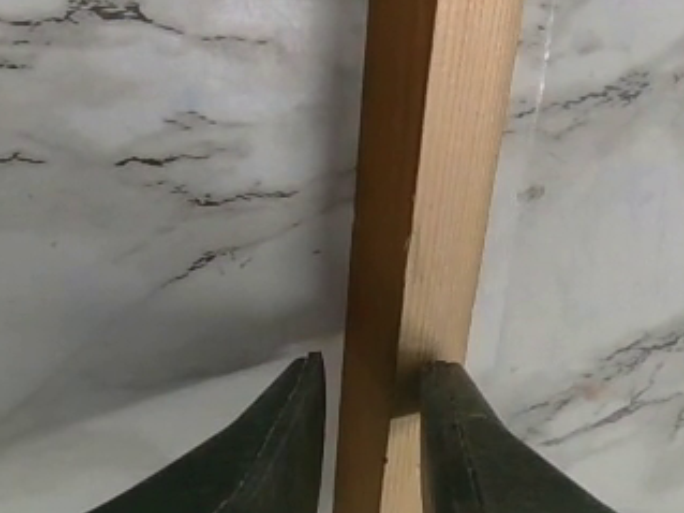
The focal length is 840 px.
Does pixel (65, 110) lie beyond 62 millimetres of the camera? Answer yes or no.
yes
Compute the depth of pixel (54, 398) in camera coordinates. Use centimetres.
Looks like 14.3 centimetres.
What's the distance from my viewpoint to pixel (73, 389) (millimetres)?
Looks like 144 millimetres.
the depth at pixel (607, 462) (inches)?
The camera is 9.1 inches from pixel (607, 462).
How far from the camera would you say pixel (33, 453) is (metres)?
It's roughly 0.147 metres from the lens.
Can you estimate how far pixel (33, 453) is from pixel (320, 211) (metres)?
It comes to 0.064 metres.
